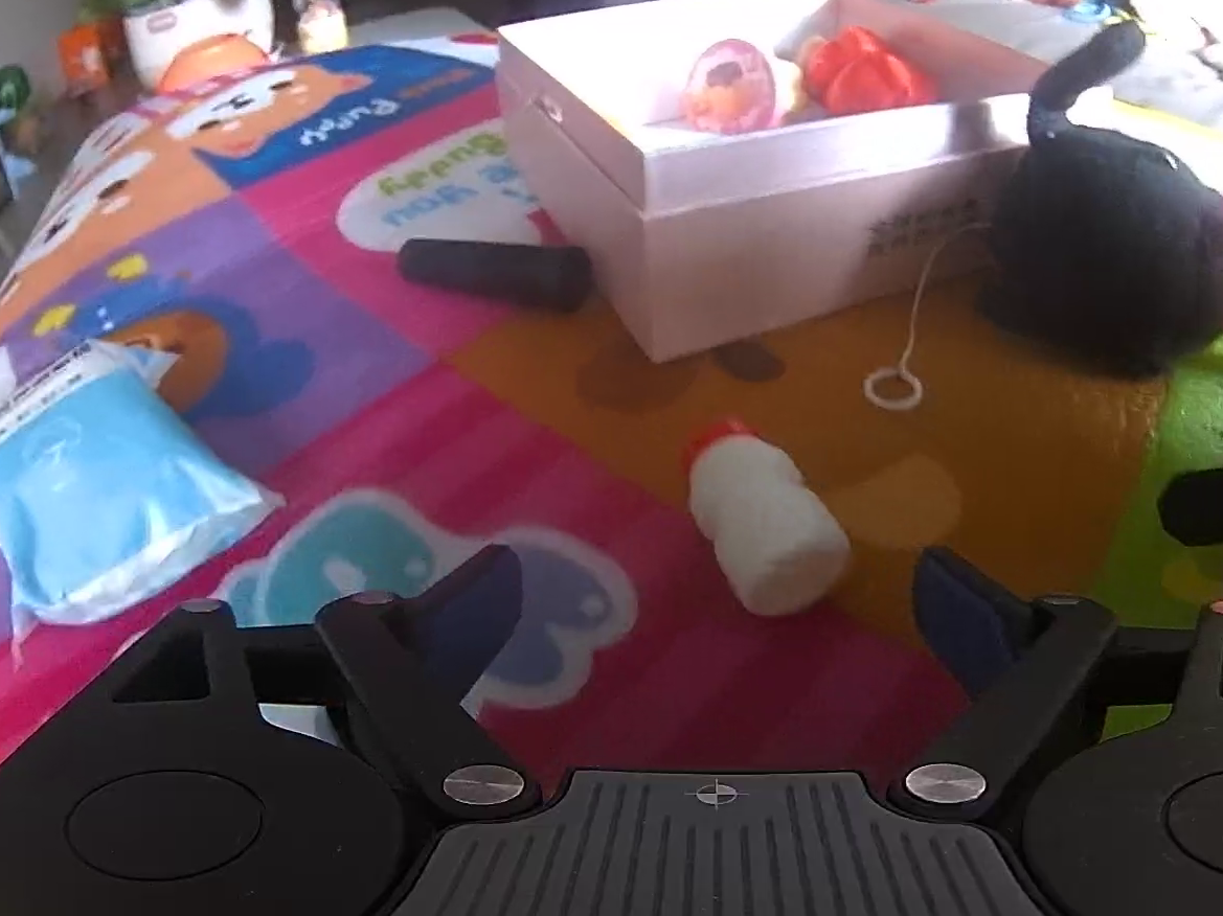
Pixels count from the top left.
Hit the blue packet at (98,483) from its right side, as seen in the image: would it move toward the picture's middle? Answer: no
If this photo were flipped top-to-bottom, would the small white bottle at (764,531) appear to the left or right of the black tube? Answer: right
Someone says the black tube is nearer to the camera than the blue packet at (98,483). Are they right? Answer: no
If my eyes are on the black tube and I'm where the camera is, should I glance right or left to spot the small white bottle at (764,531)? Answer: right
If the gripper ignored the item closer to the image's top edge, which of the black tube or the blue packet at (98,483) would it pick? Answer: the blue packet
